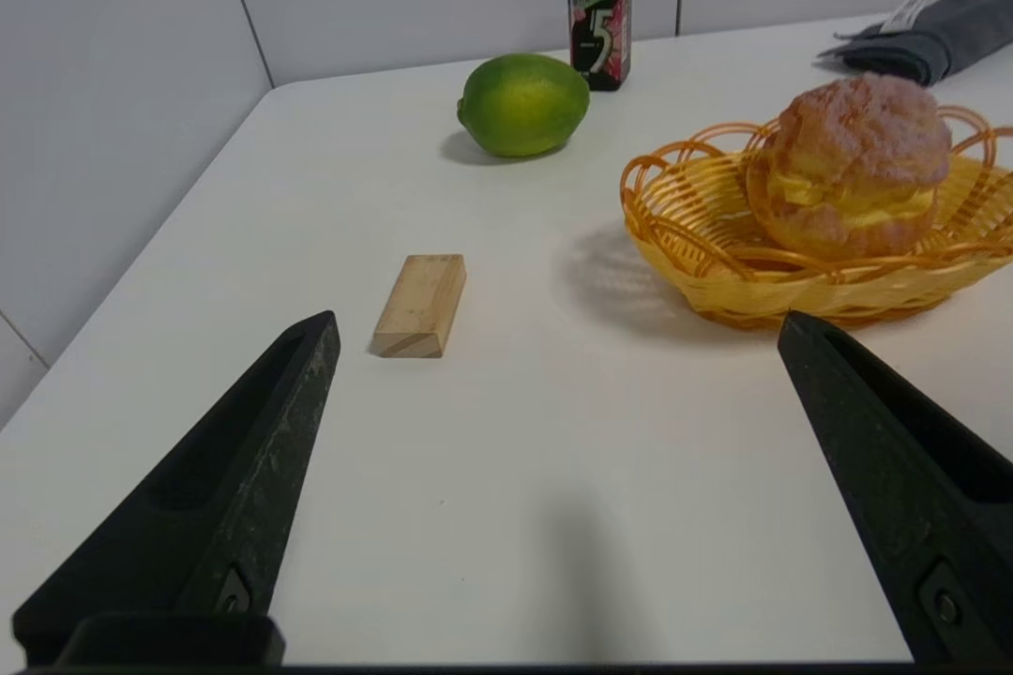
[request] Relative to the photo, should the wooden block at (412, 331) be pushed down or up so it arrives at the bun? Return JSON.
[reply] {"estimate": "up"}
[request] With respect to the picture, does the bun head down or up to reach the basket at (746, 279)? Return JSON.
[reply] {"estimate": "down"}
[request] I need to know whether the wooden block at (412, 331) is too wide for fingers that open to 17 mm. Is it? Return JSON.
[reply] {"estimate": true}
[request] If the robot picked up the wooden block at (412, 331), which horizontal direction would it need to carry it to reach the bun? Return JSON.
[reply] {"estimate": "right"}
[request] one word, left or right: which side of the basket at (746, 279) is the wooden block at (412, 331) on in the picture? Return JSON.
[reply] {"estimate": "left"}
